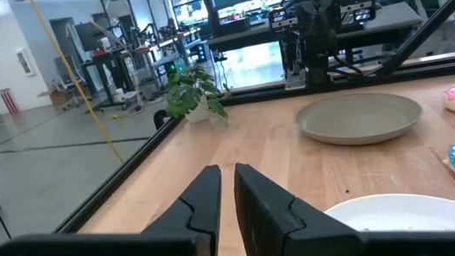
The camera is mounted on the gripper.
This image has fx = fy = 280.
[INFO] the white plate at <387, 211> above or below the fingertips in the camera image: below
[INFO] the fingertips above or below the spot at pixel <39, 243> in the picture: above
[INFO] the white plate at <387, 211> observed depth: 29.4 centimetres
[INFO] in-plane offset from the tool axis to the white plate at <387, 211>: 19.0 centimetres to the right / 13.4 centimetres down
